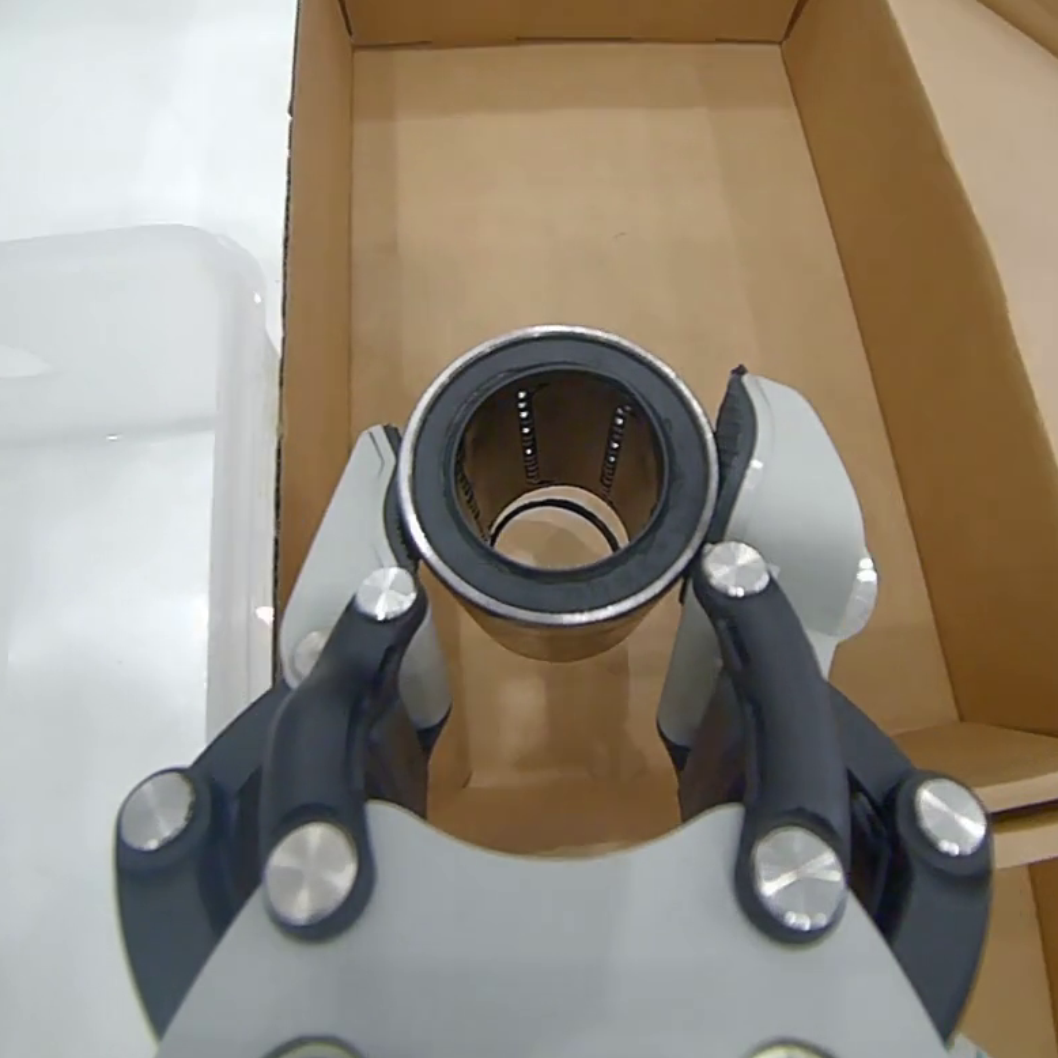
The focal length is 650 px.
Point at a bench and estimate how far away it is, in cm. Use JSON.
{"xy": [74, 8], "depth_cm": 29.3}
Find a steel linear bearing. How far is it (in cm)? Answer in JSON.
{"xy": [558, 589], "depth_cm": 9.9}
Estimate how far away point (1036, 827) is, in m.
0.147
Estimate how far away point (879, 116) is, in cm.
24.4
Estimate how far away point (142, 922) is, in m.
0.060
